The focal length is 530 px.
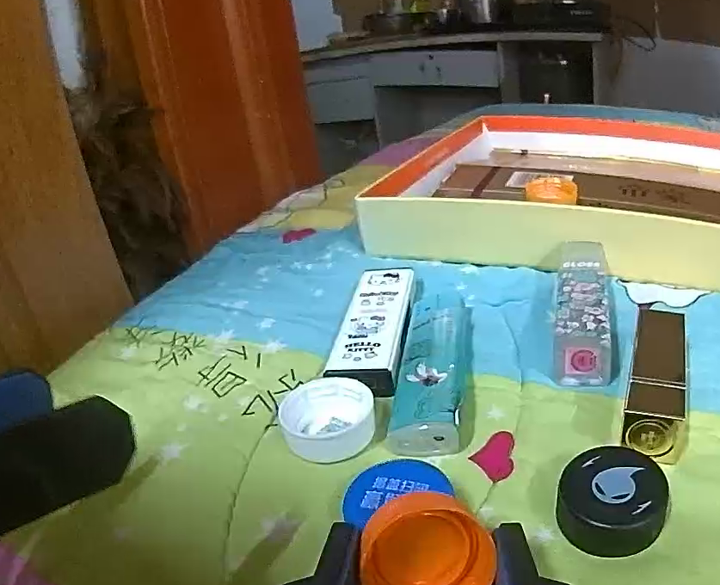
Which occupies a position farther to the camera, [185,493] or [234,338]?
[234,338]

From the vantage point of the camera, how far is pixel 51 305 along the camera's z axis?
0.274 metres

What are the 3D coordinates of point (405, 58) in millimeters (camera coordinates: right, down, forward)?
(140, -877, 1833)

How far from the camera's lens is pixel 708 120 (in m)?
0.571

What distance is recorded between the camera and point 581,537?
0.365ft

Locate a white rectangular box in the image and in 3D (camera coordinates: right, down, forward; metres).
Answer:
(374, 324), at (0.006, 0.013, 0.208)

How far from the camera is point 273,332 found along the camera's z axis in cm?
23.5

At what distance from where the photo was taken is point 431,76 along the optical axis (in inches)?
71.64

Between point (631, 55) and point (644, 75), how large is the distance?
0.096 metres

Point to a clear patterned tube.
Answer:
(583, 316)

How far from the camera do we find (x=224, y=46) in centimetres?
35.3

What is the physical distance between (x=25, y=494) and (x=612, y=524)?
0.126m

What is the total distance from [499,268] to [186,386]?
0.504 ft

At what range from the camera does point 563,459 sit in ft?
0.463

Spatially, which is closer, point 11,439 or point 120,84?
point 11,439

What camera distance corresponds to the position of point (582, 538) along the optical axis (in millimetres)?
111

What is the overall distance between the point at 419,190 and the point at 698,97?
2029 millimetres

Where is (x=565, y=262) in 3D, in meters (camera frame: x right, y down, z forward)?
(0.085, -0.015, 0.211)

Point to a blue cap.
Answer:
(396, 485)

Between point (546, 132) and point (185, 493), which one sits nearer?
point (185, 493)
